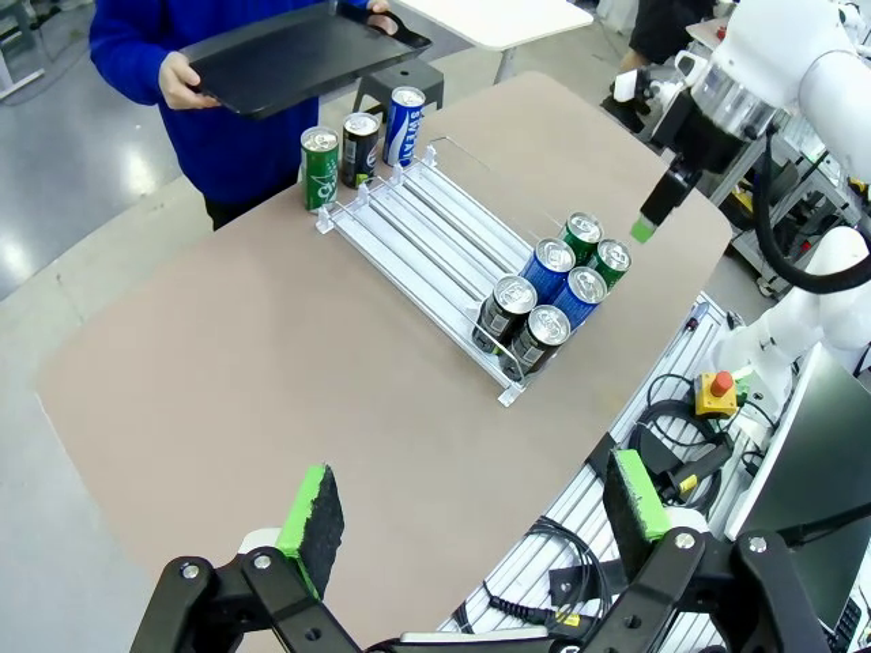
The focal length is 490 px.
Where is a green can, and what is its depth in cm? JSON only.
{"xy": [319, 139], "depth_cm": 61.6}
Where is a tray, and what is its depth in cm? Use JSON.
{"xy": [437, 238], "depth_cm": 73.4}
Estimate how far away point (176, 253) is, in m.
1.626
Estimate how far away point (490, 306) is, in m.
0.578
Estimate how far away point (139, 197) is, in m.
1.709
